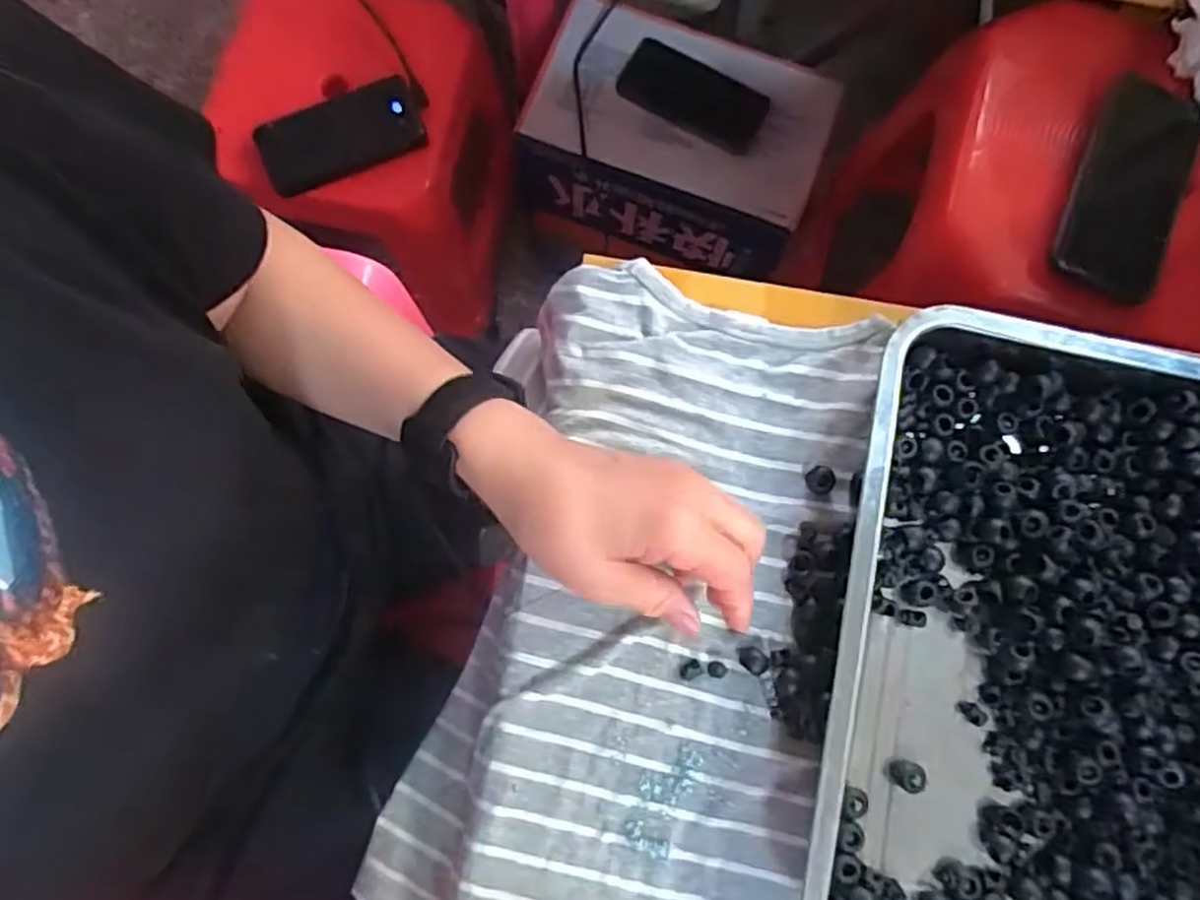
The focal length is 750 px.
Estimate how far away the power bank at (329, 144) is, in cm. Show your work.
Edges: (263, 166), (419, 106)
Real size across the view ~ 16.3 cm
Size in the image = sqrt((419 - 263)**2 + (166 - 106)**2) = 167 px
Depth = focal length * real size / size in the image = 750 * 16.3 / 167 = 73.2 cm
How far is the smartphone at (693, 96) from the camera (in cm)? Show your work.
Edges: (626, 61), (760, 129)
Real size across the view ~ 17.0 cm
Size in the image = sqrt((760 - 626)**2 + (129 - 61)**2) = 150 px
Depth = focal length * real size / size in the image = 750 * 17.0 / 150 = 85.0 cm
